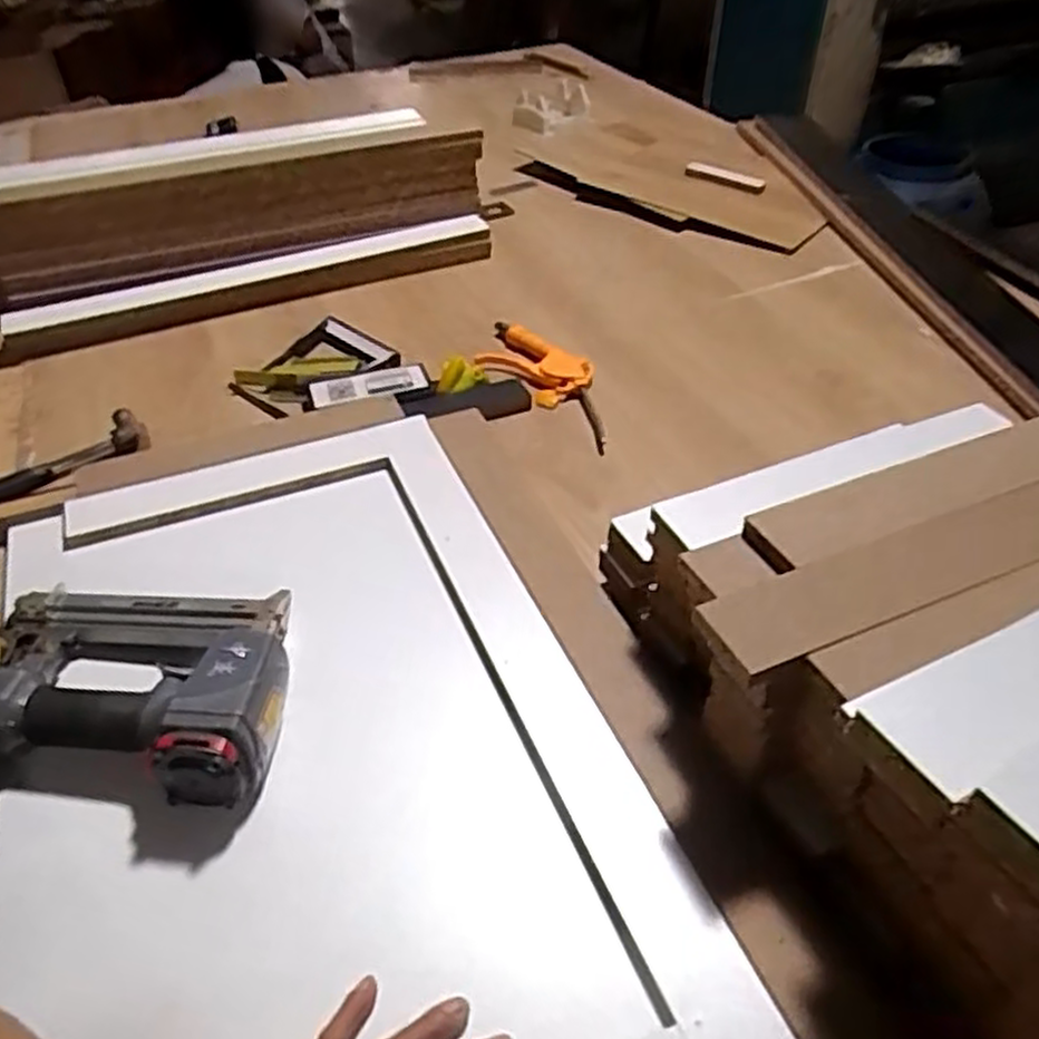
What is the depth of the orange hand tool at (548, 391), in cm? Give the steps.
Opposite edges: (474, 356), (605, 452)
Actual size across the view ≈ 16.8 cm
Size in pixels = √((605 − 474)² + (452 − 356)²) = 162 px
Focal length ≈ 850 px
Distance from the camera = focal length × actual size / size in pixels = 850 × 16.8 / 162 = 88.1 cm
